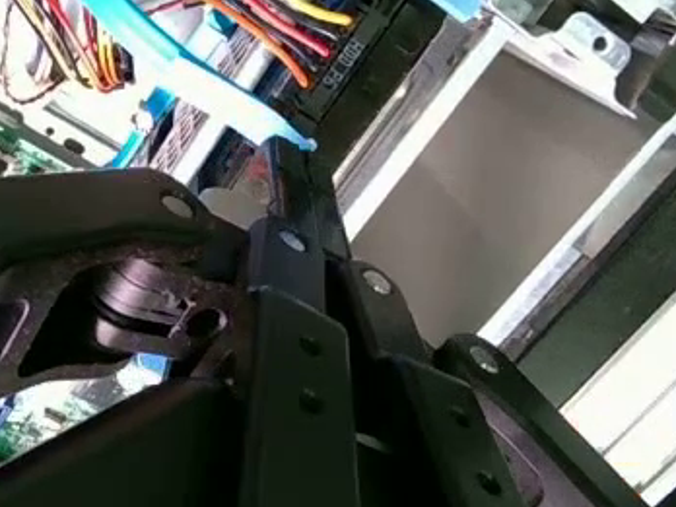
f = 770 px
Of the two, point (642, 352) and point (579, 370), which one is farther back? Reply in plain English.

In this photo, of point (642, 352) and point (579, 370), the more distant one is point (642, 352).

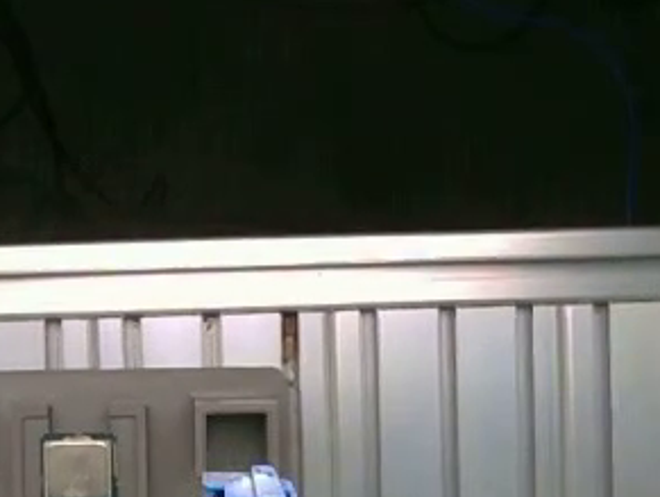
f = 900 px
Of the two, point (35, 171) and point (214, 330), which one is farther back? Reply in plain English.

In this photo, of point (35, 171) and point (214, 330), the more distant one is point (35, 171).

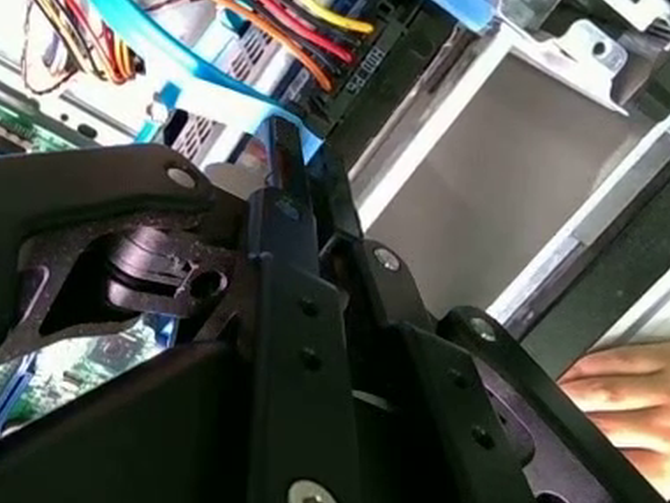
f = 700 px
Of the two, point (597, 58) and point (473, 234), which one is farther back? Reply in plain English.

In this photo, of point (597, 58) and point (473, 234), the more distant one is point (473, 234).

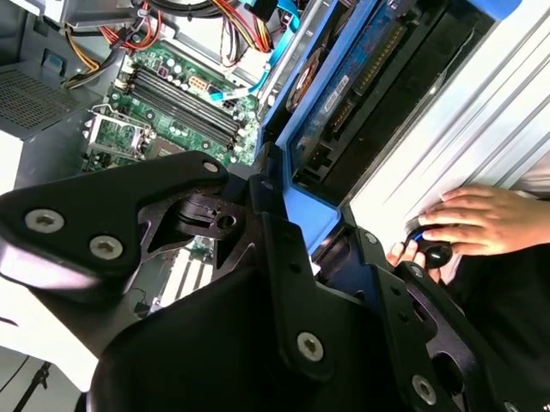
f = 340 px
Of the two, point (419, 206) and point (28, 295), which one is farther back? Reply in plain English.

In this photo, of point (419, 206) and point (28, 295), the more distant one is point (419, 206).

